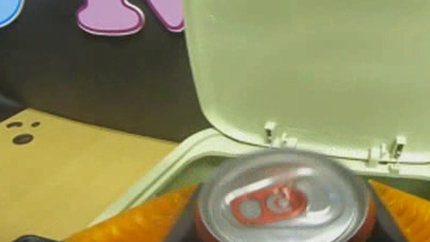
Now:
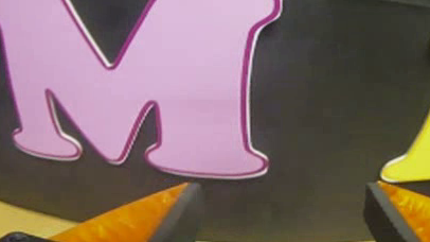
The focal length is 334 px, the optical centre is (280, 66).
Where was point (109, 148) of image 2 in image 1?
[172, 11]
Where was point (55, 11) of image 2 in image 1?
out of view
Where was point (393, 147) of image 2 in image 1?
out of view
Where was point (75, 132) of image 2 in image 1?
out of view
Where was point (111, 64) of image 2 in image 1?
out of view
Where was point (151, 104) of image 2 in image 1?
out of view
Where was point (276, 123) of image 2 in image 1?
out of view
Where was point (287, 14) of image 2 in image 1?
out of view
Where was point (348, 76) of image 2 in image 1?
out of view
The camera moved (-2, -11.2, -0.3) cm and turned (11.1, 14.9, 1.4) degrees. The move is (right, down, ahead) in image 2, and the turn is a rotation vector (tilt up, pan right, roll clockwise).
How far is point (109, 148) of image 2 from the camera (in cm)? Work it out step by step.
Same point in image 1: (172, 11)
Lens distortion: too large to triangulate
Depth ≈ 37.1 cm
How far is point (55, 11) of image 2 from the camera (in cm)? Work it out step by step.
Same point in image 1: out of view, so can't triangulate
Depth ≈ 30.5 cm
